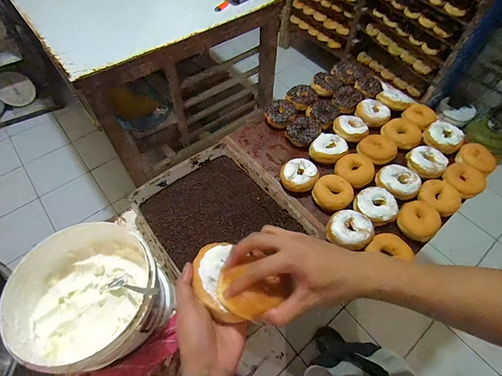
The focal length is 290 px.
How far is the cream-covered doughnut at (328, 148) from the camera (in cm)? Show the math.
Opposite edges: (308, 148), (348, 148)
Actual size across the line of sight ≈ 10.9 cm
Size in the image = 348 − 308 = 40 px
Distance = focal length × actual size ÷ size in the image = 290 × 10.9 ÷ 40 = 79.0 cm
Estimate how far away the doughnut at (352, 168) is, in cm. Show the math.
Opposite edges: (341, 157), (371, 181)
Actual size across the line of sight ≈ 10.1 cm
Size in the image = √((371 − 341)² + (181 − 157)²) = 38 px
Distance = focal length × actual size ÷ size in the image = 290 × 10.1 ÷ 38 = 77.1 cm
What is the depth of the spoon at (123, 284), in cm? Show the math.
Opposite edges: (110, 282), (158, 290)
Actual size across the line of sight ≈ 8.2 cm
Size in the image = √((158 − 110)² + (290 − 282)²) = 49 px
Distance = focal length × actual size ÷ size in the image = 290 × 8.2 ÷ 49 = 48.5 cm
